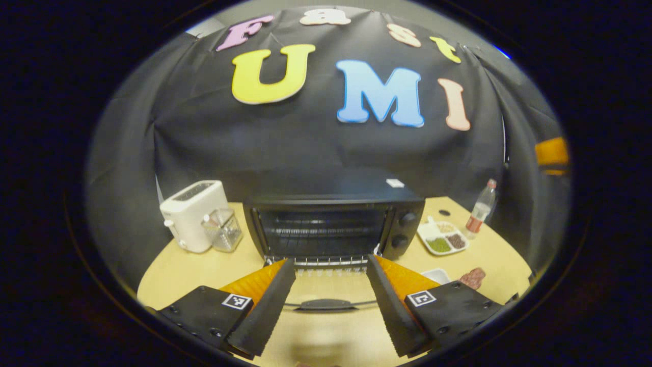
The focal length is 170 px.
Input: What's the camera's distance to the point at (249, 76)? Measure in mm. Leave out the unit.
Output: 426
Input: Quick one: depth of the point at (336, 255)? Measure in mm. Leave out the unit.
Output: 348
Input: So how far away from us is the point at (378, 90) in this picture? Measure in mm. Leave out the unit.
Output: 478
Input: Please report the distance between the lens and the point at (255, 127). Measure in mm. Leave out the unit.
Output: 524
